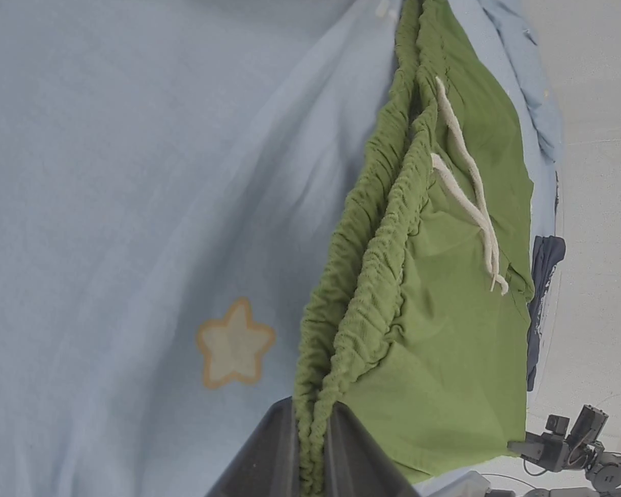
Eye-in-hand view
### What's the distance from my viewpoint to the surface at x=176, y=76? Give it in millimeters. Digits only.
83

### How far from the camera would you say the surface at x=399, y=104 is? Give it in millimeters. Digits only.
137

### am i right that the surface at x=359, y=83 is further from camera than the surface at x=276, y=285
yep

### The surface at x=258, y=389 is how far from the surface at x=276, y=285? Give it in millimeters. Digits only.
47

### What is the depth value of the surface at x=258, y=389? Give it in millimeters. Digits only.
106

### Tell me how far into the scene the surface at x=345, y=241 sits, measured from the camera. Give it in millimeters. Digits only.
104

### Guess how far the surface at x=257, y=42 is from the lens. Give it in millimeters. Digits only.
102

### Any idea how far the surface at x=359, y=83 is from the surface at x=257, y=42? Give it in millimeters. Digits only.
66

